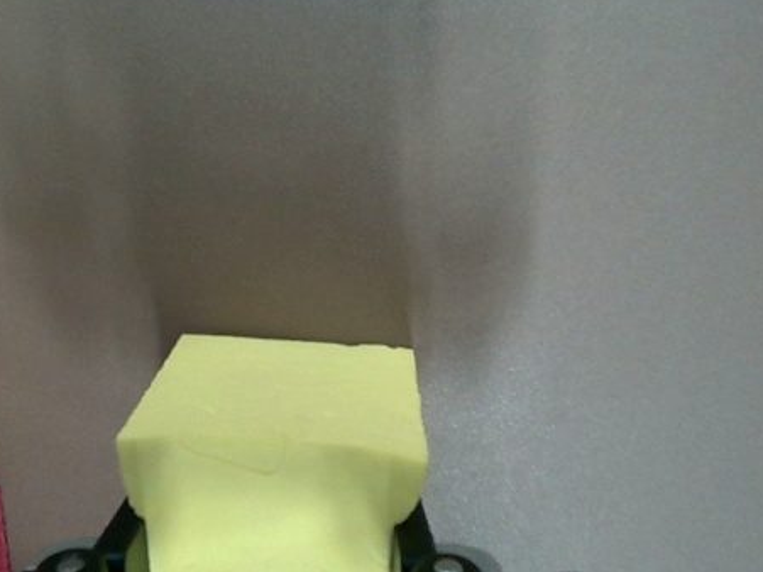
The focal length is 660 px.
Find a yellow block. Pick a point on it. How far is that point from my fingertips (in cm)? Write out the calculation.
Where the fingertips would meet: pixel (277, 531), depth ≈ 16.4 cm
Yellow block: pixel (273, 454), depth ≈ 12.7 cm
Ahead = object depth - fingertip depth = 12.7 - 16.4 = -3.7 cm
Right of the fingertips ≈ 0.2 cm
Down from the fingertips ≈ -2.9 cm
Distance = √(ahead² + right² + down²) = √((-3.7)² + 0.2² + (-2.9)²) = 4.7 cm
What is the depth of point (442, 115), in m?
0.165
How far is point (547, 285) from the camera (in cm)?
17.2
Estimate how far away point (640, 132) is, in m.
0.161
